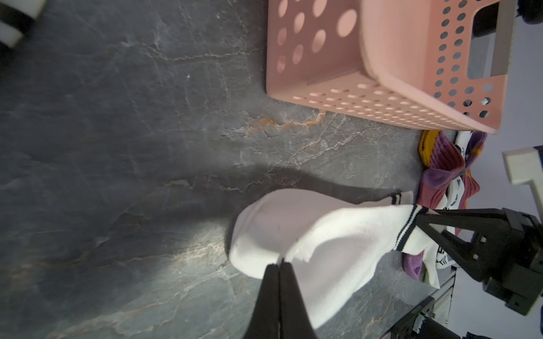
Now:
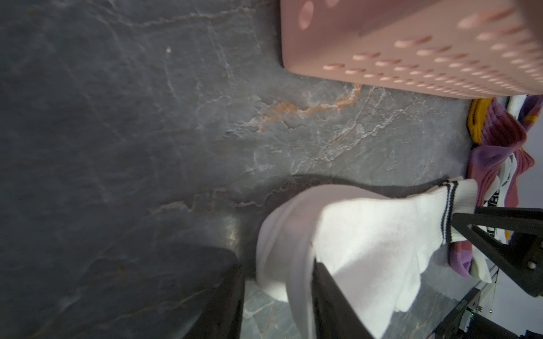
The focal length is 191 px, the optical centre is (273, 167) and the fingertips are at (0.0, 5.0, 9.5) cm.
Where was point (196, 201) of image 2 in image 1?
[195, 181]
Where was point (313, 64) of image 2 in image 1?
[285, 95]
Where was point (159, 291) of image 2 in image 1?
[162, 244]
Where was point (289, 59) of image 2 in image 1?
[270, 89]
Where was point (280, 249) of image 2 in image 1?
[250, 235]
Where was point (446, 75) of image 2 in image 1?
[380, 110]
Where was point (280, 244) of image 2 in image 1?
[250, 231]
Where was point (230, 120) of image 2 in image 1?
[225, 127]
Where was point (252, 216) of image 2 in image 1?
[235, 198]
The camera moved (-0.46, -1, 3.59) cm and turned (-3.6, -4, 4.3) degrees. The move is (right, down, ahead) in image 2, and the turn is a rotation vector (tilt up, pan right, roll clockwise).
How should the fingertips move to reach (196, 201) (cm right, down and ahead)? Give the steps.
In image 1: (195, 181)
Lens distortion: small
Without the rotation = (195, 181) rotated by (3.6, 4, -4.3) degrees = (211, 174)
Shift in y = 174 - 201 = -27 px
Pixels from centre = 174 - 167 = 7 px
Depth = (focal length * move down - pixels from centre * move ahead) / shift = (191 * (-1) - 7 * 3.59) / (-27) = (-191 - 25.13) / (-27) = -216.13 / (-27) = 8.0 cm
Right of the camera = (x - centre x) * depth / focal length = (196 - 273) * 8.0 / 191 = -3.2 cm
Down from the camera = (y - centre y) * depth / focal length = (201 - 167) * 8.0 / 191 = 1.4 cm
Offset = (right, down, depth) - fingertips = (-3.2, 1.4, 8.0) - (0.0, 5.0, 9.5) = (-3.2, -3.6, -1.5) cm
Is that point where the fingertips would close? no
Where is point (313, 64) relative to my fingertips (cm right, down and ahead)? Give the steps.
In image 1: (285, 95)
Lens distortion: small
Without the rotation = (285, 95) rotated by (3.6, 4, -4.3) degrees = (293, 79)
Shift in x = 293 - 313 = -20 px
Pixels from centre = 293 - 273 = 20 px
Depth = (focal length * move right - pixels from centre * move ahead) / shift = (191 * (-0.46) - 20 * 3.59) / (-20) = (-87.86 - 71.8) / (-20) = -159.66 / (-20) = 8.0 cm
Right of the camera ≈ 1.7 cm
Down from the camera ≈ -4.0 cm
Offset = (right, down, depth) - fingertips = (1.7, -4.0, 8.0) - (0.0, 5.0, 9.5) = (1.7, -9.0, -1.5) cm
Is that point where the fingertips would close? no
